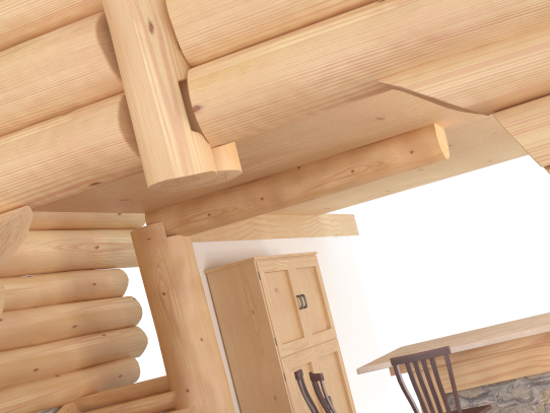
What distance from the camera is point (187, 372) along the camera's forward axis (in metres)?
8.65

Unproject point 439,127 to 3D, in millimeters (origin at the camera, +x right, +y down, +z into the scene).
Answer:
(1469, -707, 8000)

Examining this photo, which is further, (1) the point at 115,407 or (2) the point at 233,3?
(1) the point at 115,407

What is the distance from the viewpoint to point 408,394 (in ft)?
17.9

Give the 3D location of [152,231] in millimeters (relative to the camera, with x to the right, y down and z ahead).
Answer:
(-1165, 250, 8803)

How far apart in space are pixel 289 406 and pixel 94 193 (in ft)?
10.7

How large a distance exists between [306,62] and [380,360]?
256 centimetres

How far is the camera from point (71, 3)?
5.37 m

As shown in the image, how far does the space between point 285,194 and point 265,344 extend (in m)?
1.82

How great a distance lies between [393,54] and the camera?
453 centimetres

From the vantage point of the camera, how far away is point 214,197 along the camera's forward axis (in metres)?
8.63

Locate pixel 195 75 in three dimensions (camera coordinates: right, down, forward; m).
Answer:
(-0.42, -0.70, 4.97)

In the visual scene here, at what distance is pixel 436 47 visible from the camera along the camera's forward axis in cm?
446

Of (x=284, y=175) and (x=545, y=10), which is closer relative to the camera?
(x=545, y=10)

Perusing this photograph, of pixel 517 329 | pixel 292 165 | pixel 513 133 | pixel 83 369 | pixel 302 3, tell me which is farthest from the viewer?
pixel 83 369

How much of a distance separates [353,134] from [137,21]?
2803 millimetres

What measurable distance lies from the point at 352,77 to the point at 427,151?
3.34m

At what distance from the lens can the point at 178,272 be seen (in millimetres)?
8811

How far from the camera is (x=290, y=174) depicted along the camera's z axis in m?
8.35

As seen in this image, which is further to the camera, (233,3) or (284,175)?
(284,175)

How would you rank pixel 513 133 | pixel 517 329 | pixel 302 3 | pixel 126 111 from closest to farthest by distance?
pixel 513 133, pixel 302 3, pixel 126 111, pixel 517 329

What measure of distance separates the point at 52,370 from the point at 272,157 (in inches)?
124

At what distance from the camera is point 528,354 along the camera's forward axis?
19.1ft
